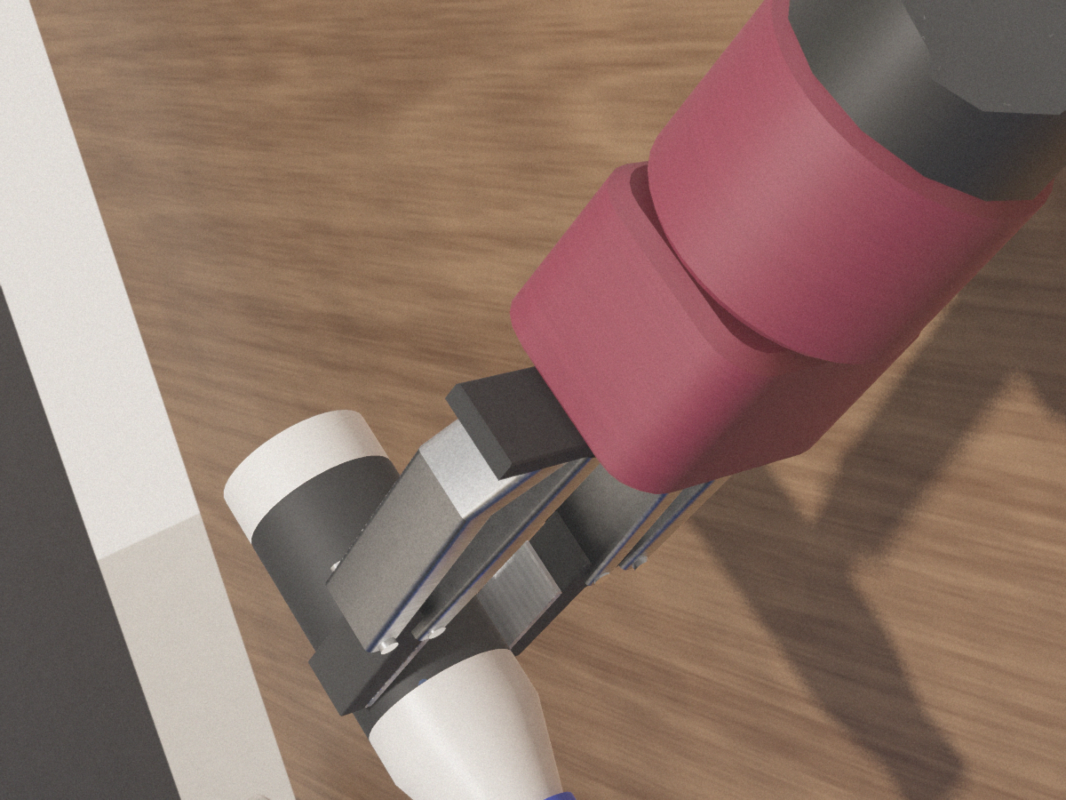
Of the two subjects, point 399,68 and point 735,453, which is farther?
point 399,68

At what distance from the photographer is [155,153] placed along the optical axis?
3.462ft

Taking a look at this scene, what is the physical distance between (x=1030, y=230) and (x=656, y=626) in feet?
0.931

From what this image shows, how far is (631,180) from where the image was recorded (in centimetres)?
48.8

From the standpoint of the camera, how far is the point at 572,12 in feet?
2.421

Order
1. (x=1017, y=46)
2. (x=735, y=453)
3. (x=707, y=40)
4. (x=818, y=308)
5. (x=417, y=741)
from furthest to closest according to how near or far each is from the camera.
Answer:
(x=707, y=40), (x=417, y=741), (x=735, y=453), (x=818, y=308), (x=1017, y=46)

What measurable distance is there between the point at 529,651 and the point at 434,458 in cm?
43.8

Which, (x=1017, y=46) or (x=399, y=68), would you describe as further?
(x=399, y=68)

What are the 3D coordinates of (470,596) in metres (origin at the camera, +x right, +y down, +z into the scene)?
(-0.014, 0.045, 0.546)

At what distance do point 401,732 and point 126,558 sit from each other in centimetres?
401.5

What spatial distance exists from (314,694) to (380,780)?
0.188 feet

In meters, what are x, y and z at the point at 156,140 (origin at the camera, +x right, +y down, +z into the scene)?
(-0.166, -0.114, 1.049)

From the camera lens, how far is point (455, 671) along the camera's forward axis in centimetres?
58.2

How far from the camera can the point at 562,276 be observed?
0.498 m

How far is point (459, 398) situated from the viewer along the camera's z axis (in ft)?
1.629

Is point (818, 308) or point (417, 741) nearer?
point (818, 308)

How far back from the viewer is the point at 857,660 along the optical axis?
747 millimetres

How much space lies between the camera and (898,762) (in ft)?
2.463

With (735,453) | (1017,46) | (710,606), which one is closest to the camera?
(1017,46)

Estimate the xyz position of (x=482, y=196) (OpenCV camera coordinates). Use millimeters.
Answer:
(-17, -71, 829)

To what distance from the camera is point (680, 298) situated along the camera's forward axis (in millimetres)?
476

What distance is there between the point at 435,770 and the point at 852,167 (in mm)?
206

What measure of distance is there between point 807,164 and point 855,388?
0.263ft
